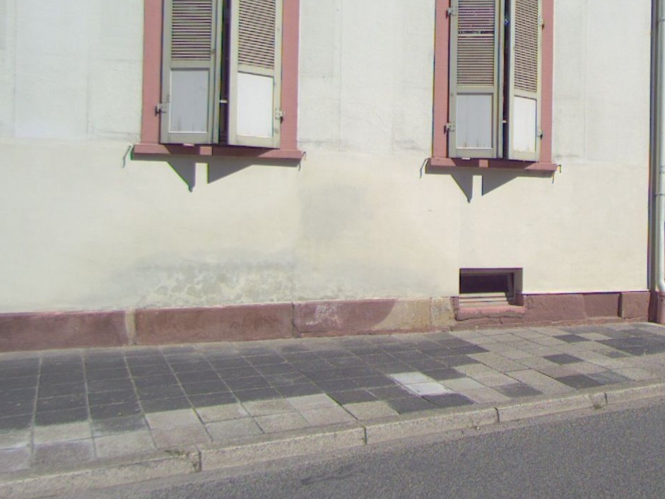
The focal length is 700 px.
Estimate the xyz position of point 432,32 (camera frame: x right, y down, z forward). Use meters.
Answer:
(1.05, -2.20, 7.16)

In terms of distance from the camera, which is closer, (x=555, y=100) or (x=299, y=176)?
(x=299, y=176)

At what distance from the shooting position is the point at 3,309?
6.55m

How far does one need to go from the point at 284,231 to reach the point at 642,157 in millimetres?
4293

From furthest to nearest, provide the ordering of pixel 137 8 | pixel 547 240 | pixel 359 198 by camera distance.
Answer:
pixel 547 240, pixel 359 198, pixel 137 8

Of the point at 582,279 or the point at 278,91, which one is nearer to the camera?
the point at 278,91

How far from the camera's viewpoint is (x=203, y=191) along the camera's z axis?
22.4 ft

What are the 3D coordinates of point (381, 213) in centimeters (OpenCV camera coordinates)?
(52, -35, 720)

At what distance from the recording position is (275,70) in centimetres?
684

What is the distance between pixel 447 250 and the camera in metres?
7.37

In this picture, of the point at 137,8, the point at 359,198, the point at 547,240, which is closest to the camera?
the point at 137,8

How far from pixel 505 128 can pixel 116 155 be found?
3.81 metres

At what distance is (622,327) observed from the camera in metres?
7.41

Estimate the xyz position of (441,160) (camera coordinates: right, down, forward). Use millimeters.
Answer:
(1147, -903, 7193)

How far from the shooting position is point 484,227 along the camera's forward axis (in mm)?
7431

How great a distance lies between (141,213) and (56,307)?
1039 millimetres

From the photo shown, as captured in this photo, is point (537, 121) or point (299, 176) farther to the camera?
point (537, 121)

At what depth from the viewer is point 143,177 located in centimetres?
670

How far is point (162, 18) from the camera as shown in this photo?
6.54 metres

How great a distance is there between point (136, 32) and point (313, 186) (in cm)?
210

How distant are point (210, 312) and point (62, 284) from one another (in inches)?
50.3

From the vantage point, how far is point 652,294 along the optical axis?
7.82 m

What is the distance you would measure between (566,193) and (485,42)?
1905 millimetres
